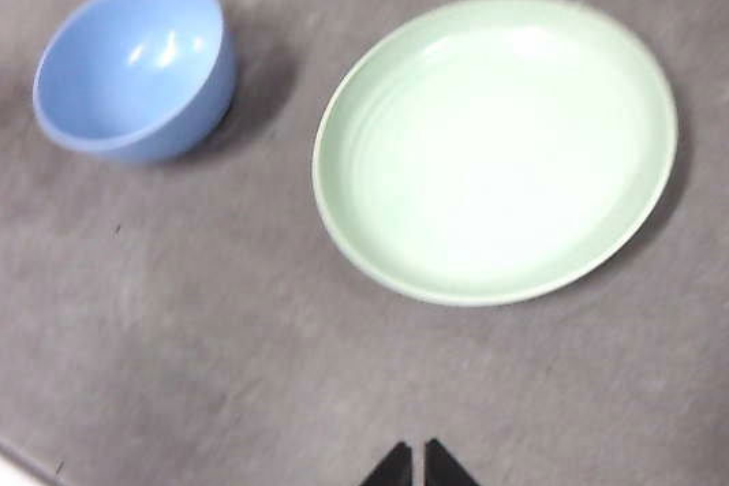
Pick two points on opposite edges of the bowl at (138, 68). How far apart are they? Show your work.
Real span: about 13.6 cm
Edges: (34, 75), (236, 75)
Apparent span = 236 - 34 = 202 px
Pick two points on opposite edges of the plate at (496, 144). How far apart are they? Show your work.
Real span: about 20.0 cm
Edges: (313, 183), (676, 117)
Apparent span = sqrt((676 - 313)^2 + (183 - 117)^2) = 369 px
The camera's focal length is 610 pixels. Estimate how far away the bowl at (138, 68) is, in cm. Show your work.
Distance = focal length * real span / apparent span = 610 * 13.6 / 202 = 41.1 cm
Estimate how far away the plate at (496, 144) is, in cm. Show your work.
Distance = focal length * real span / apparent span = 610 * 20.0 / 369 = 33.1 cm
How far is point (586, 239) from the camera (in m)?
0.329
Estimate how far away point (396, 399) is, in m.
0.329
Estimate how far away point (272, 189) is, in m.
0.396
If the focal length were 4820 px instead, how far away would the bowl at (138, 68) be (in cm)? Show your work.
Distance = focal length * real span / apparent span = 4820 * 13.6 / 202 = 324.5 cm
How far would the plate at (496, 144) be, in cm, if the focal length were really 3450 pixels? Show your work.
Distance = focal length * real span / apparent span = 3450 * 20.0 / 369 = 187.0 cm
